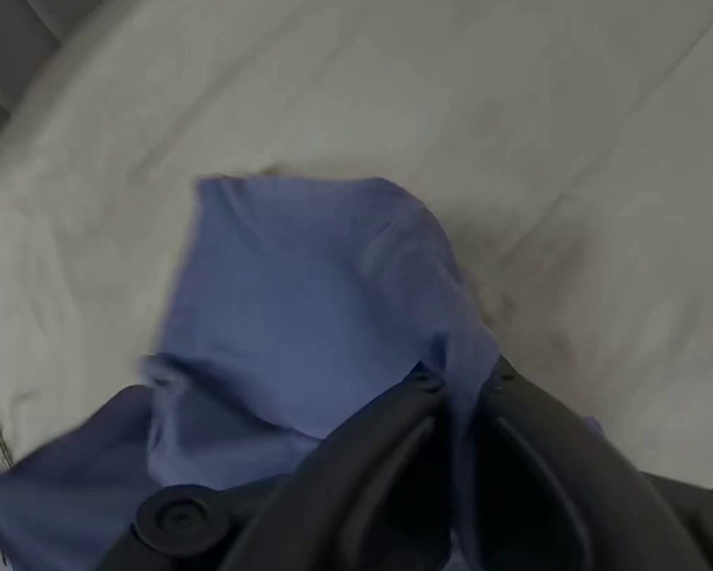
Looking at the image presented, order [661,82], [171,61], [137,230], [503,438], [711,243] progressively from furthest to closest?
[171,61]
[137,230]
[661,82]
[711,243]
[503,438]

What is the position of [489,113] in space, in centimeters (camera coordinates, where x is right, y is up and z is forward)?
(7.9, 10.4, 21.5)

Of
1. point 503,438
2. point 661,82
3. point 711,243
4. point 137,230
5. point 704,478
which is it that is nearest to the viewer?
point 503,438

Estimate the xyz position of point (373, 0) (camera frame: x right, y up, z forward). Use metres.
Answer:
(0.003, 0.240, 0.280)

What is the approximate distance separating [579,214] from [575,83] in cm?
9.5

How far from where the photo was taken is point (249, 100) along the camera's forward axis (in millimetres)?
289

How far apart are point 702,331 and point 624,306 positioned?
46 millimetres

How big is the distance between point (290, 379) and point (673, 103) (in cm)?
28.3

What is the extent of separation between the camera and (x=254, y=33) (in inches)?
12.57

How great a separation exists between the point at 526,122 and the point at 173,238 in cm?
25.4

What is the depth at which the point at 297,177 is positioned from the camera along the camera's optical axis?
24.9cm

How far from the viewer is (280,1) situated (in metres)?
0.325

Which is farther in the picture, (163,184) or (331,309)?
(163,184)

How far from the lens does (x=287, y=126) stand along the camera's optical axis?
26.6 cm

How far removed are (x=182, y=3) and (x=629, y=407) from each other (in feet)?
2.003

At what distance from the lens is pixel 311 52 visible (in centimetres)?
28.2

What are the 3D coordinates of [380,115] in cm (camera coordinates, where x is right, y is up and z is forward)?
(1.3, 10.9, 24.1)

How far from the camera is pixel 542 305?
0.181 meters

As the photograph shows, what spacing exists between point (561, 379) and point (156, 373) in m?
0.235

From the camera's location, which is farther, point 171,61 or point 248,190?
point 171,61

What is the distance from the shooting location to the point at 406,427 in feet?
0.273

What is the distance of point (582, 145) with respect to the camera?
7.48 inches

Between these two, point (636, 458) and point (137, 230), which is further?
point (137, 230)
